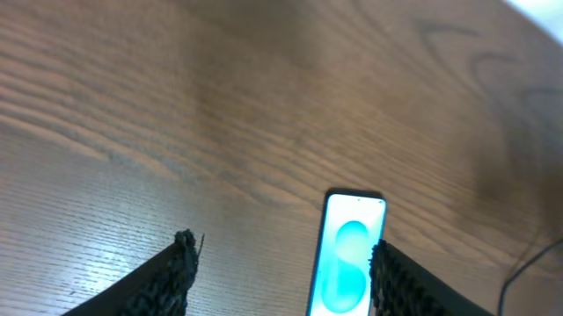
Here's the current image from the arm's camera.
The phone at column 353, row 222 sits twenty-two centimetres from the gripper's fingertips.
